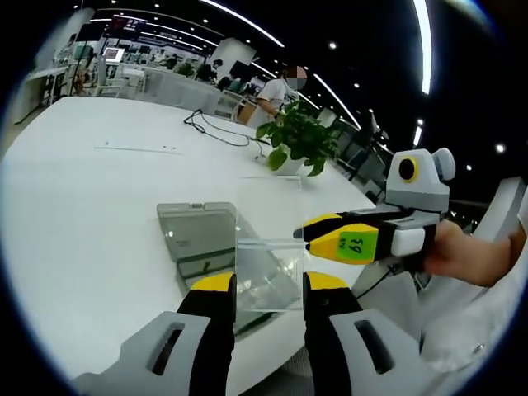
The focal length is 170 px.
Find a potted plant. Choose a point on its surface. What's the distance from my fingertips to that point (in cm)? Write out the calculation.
Where the fingertips would meet: pixel (272, 278), depth ≈ 11.6 cm
Potted plant: pixel (301, 140), depth ≈ 62.3 cm
Forward = object depth - fingertip depth = 62.3 - 11.6 = 50.7 cm
Right of the fingertips ≈ 12.3 cm
Down from the fingertips ≈ -27.2 cm
Straight-line distance = √(forward² + right² + down²) = √(50.7² + 12.3² + (-27.2)²) = 58.8 cm
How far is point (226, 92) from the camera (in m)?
2.569
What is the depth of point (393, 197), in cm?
16.3
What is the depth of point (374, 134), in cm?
182.4
